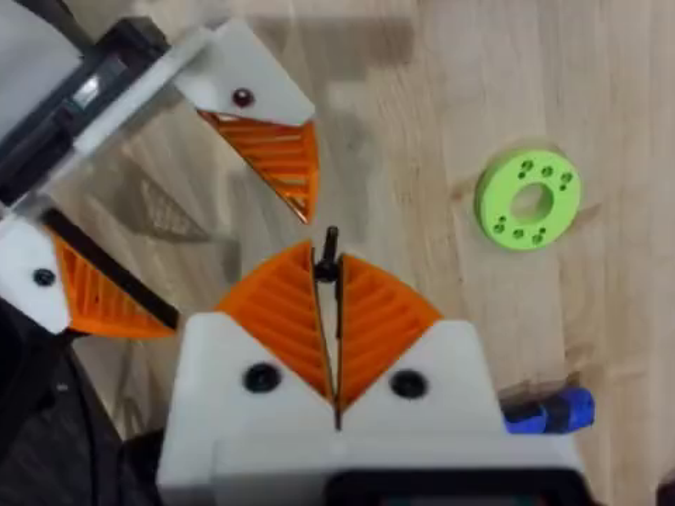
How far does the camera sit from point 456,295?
488mm

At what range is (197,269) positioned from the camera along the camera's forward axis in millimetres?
442

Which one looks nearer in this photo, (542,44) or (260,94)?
(260,94)

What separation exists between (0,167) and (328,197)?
262 millimetres

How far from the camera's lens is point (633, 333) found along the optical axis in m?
0.534

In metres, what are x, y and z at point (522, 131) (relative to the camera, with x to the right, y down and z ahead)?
(0.155, -0.102, 0.433)

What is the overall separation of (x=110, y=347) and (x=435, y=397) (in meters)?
0.402

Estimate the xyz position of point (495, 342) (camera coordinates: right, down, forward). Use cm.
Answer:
(15.6, 8.9, 51.5)

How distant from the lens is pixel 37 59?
0.180m

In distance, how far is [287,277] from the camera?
17.6cm

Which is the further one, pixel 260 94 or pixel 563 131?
pixel 563 131

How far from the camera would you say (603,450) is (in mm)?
596

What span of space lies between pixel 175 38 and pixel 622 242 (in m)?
0.430

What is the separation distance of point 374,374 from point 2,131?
0.169 m

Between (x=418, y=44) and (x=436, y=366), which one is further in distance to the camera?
(x=418, y=44)

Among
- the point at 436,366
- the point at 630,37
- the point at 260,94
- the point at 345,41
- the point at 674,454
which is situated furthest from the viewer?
the point at 674,454

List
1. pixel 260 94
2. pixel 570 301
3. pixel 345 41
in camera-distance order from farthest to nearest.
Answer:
pixel 570 301, pixel 345 41, pixel 260 94

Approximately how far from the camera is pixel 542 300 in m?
0.502

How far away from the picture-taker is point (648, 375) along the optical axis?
0.560 meters

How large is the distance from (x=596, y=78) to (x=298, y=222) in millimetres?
273

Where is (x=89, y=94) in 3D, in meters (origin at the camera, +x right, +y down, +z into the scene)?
(-0.097, -0.062, 0.198)

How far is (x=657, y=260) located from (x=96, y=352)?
1.753ft

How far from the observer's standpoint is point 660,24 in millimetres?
414
